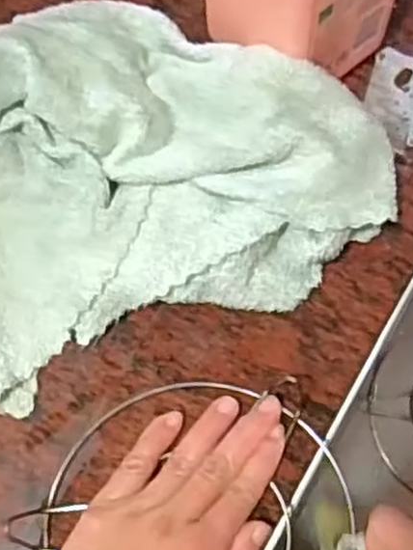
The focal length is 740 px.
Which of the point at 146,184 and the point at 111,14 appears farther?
the point at 111,14

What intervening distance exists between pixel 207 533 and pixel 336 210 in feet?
0.61

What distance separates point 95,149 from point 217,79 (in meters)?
0.08

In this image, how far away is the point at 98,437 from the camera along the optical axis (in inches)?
16.11

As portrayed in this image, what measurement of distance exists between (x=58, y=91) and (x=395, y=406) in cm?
37.5

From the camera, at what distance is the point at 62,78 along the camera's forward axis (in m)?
0.43

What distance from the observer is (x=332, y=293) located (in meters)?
0.43

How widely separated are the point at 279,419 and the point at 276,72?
18.8 centimetres

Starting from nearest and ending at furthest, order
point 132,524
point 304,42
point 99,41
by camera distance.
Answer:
point 132,524 < point 304,42 < point 99,41

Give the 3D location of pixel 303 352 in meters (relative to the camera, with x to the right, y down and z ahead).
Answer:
(0.056, 0.045, 0.422)

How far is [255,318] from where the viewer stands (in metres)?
0.43

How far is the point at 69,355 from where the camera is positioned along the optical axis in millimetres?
428

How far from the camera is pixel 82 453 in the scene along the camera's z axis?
0.41 m

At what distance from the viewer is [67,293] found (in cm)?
42.5

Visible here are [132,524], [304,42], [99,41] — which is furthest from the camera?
[99,41]

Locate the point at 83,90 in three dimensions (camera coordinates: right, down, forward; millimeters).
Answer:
(-68, -101, 436)

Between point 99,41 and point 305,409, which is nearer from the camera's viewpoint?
point 305,409

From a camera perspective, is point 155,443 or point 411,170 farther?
point 411,170

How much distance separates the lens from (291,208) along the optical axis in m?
0.40

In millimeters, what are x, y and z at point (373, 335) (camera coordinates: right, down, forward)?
(97, 35, 424)

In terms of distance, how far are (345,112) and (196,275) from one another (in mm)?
120

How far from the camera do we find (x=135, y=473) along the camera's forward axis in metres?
0.39

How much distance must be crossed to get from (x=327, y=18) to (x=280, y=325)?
16.3 centimetres
